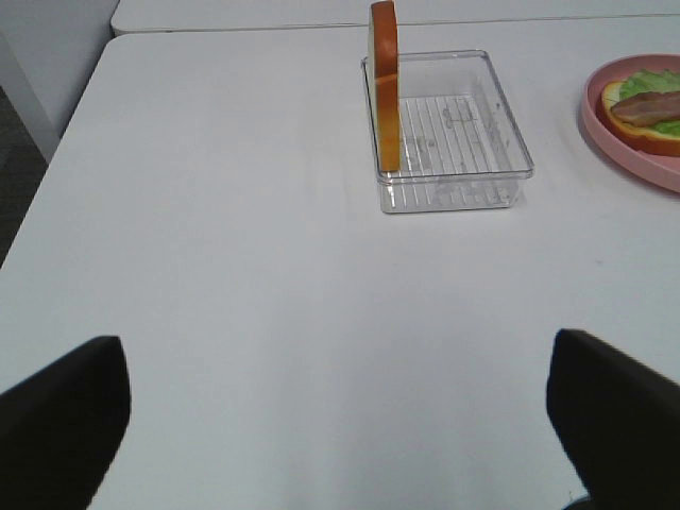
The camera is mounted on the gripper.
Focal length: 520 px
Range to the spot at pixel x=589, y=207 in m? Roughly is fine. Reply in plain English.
0.48 metres.

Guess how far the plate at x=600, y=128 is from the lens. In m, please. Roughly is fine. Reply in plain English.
Approximately 0.51 metres.

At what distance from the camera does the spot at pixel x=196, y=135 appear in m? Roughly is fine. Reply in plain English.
Close to 0.56 metres.

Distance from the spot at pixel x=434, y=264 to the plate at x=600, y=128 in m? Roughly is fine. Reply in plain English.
I'd say 0.23 metres.

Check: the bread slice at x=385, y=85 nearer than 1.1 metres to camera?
yes

